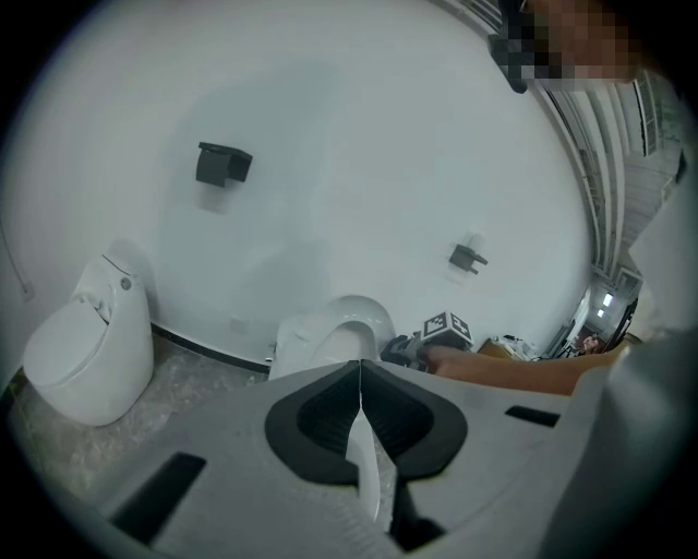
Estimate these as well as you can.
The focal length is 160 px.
### Estimate, in the real 3D scene, the distance from the toilet seen at column 326, row 336 to the surface at column 346, row 192.
0.510 meters

### Is the surface at column 275, row 317 or is the surface at column 314, row 130 the farther one from the camera?
the surface at column 275, row 317

### Out of the toilet seen at column 326, row 336 and the surface at column 227, row 304, which is closer in?
the toilet seen at column 326, row 336

### in the picture how much farther away the surface at column 346, row 192 is than the surface at column 308, row 357
0.176 meters

### Is the surface at column 437, row 174 at less than 0.3 meters from the camera? (yes/no)
no

### Check: the surface at column 288, row 298 nearer than 0.3 meters to camera? (yes/no)
no

### how far apart the surface at column 275, row 317 and the surface at column 288, row 298
0.127 meters

